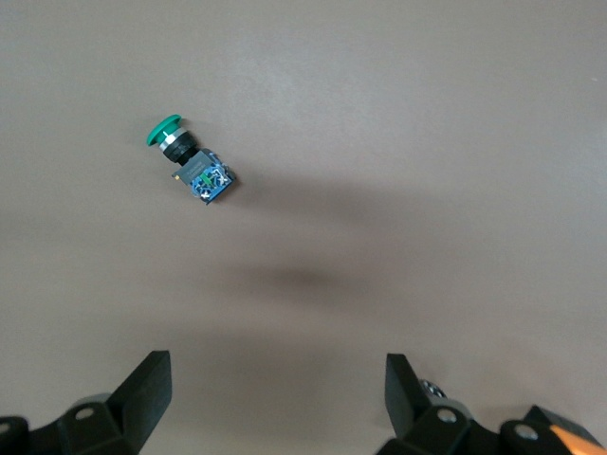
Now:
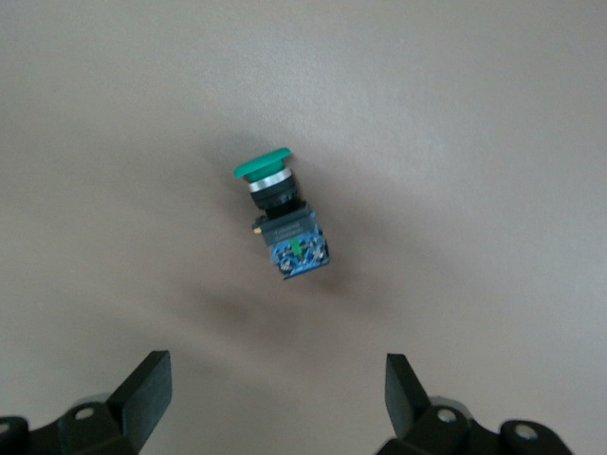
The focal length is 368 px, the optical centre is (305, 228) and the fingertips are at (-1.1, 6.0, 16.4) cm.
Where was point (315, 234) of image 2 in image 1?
[216, 166]
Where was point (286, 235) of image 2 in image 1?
[196, 172]
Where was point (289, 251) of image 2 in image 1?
[203, 184]
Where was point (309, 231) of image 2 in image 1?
[211, 165]
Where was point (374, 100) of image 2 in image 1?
[227, 62]
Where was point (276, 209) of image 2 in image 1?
[182, 158]
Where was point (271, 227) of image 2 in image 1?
[184, 170]
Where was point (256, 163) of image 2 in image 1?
[156, 130]
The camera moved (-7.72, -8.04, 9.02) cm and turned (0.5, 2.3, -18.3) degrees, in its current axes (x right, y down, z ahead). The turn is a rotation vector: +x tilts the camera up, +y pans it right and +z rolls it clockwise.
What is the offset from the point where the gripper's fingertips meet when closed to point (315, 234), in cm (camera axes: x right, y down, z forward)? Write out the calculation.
Match in image 1: (216, 166)
Lens distortion: small
With the camera's turn undone = (216, 166) rotated by (-0.5, -2.3, 18.3) degrees = (224, 141)
Parallax in y = 141 - 234 = -93 px
Pixels from centre = 141 - 228 = -87 px
Depth = (focal length * move down - pixels from centre * move ahead) / parallax = (368 * (-8.04) - (-87) * 9.02) / (-93) = (-2958.72 - (-784.74)) / (-93) = -2173.98 / (-93) = 23.4 cm
Right of the camera = (x - centre x) * depth / focal length = (315 - 305) * 23.4 / 368 = 0.6 cm
Down from the camera = (y - centre y) * depth / focal length = (234 - 228) * 23.4 / 368 = 0.4 cm
From the fingertips = (right, down, depth) - fingertips = (0.6, 0.4, 23.4) - (-1.1, 6.0, 16.4) = (1.7, -5.6, 7.0) cm
Between the fingers? no
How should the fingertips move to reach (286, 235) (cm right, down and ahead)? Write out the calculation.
Match in image 1: (196, 172)
Lens distortion: small
With the camera's turn undone = (196, 172) rotated by (-0.5, -2.3, 18.3) degrees = (203, 141)
Parallax in y = 141 - 235 = -94 px
Pixels from centre = 141 - 228 = -87 px
Depth = (focal length * move down - pixels from centre * move ahead) / parallax = (368 * (-8.04) - (-87) * 9.02) / (-94) = (-2958.72 - (-784.74)) / (-94) = -2173.98 / (-94) = 23.1 cm
Right of the camera = (x - centre x) * depth / focal length = (286 - 305) * 23.1 / 368 = -1.2 cm
Down from the camera = (y - centre y) * depth / focal length = (235 - 228) * 23.1 / 368 = 0.4 cm
From the fingertips = (right, down, depth) - fingertips = (-1.2, 0.4, 23.1) - (-1.1, 6.0, 16.4) = (-0.1, -5.6, 6.7) cm
Between the fingers? no
